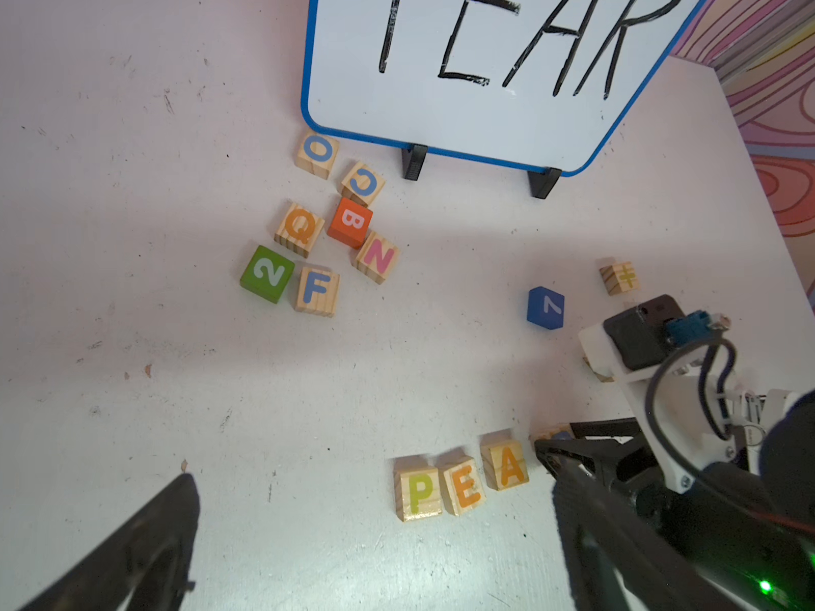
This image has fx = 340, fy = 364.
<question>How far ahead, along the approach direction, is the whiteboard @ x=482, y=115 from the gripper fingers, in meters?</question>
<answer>0.278</answer>
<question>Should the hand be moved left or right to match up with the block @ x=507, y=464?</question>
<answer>right</answer>
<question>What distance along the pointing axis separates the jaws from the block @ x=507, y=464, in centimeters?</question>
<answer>12.4</answer>
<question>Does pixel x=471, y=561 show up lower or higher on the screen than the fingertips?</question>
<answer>lower</answer>
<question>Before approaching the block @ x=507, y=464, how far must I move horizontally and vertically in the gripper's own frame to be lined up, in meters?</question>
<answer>0.114 right, then 0.143 down</answer>
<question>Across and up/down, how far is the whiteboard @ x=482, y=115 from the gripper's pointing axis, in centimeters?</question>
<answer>10.6 right, then 8.7 up</answer>
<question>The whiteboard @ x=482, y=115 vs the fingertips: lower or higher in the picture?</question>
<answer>higher</answer>
